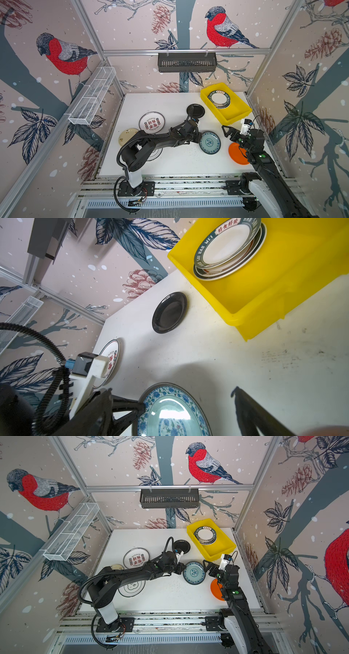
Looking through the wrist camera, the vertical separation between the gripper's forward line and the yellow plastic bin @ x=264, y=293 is 5 centimeters up.
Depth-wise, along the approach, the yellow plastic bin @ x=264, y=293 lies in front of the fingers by 9 centimeters.
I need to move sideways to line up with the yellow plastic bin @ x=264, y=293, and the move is 12 centimeters to the right.
